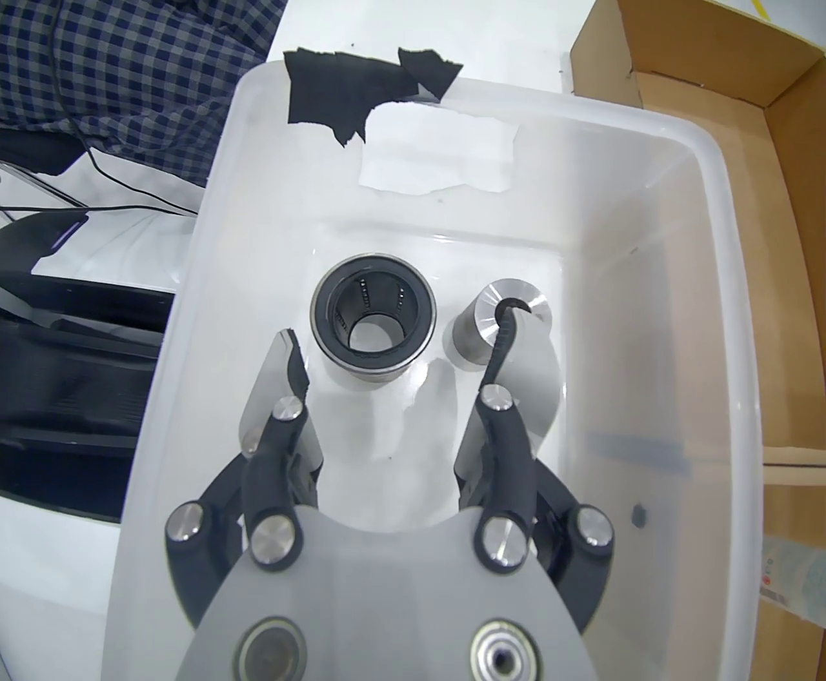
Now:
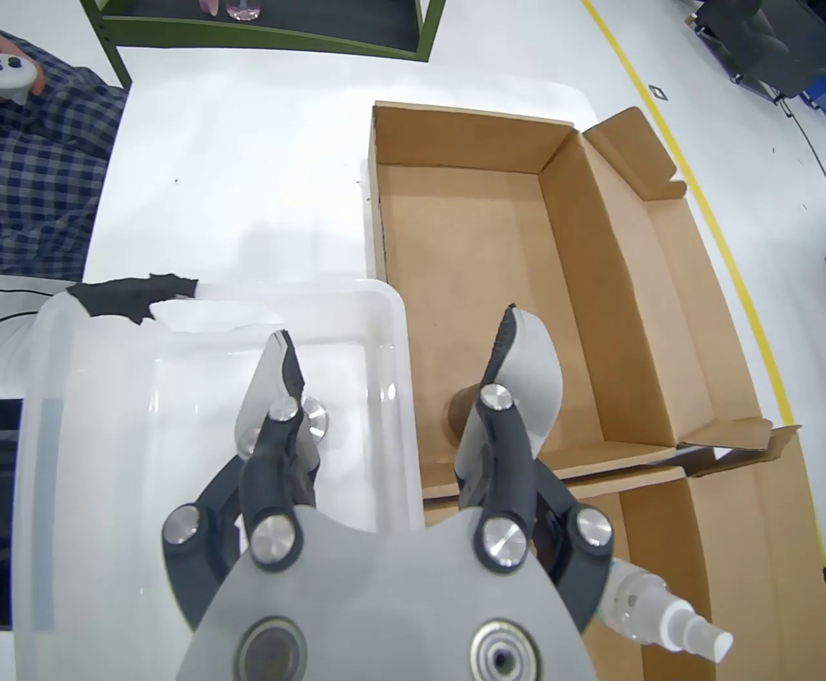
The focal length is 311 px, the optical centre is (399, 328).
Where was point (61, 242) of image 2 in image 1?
[197, 134]
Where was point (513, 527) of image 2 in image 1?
on the gripper
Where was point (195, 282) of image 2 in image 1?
[457, 70]
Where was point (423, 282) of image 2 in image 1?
hidden
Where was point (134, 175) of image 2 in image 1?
[305, 35]
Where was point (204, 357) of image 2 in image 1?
[371, 239]
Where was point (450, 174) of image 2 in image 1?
[666, 84]
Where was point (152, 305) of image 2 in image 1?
[374, 112]
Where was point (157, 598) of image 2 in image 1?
hidden
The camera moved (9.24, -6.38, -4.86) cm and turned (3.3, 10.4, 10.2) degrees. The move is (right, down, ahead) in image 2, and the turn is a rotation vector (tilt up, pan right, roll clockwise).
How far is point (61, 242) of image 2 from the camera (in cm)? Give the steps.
Same point in image 1: (197, 134)
Lens distortion: too large to triangulate
Depth by eye: about 41.1 cm
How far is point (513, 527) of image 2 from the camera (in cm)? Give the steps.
Same point in image 1: it moves with the camera, so can't triangulate
Depth by eye: about 5.8 cm
